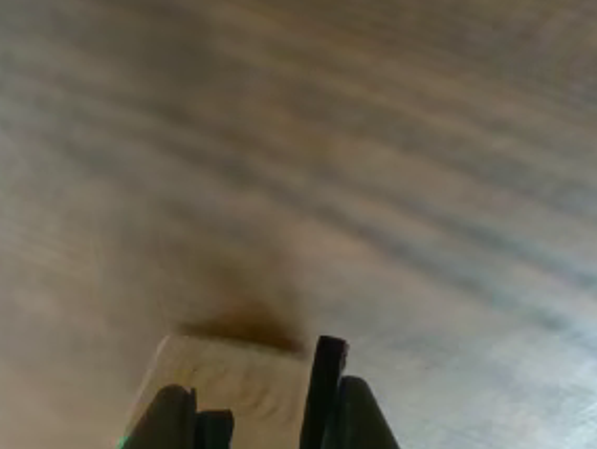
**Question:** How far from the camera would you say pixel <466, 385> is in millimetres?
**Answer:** 137mm

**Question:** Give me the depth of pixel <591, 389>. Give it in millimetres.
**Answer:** 135mm

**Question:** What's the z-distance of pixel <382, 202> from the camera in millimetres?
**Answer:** 122mm

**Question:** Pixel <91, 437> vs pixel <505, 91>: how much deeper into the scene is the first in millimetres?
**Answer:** 40mm

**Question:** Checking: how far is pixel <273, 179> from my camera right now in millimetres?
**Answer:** 122mm

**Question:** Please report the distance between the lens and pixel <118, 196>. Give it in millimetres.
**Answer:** 125mm

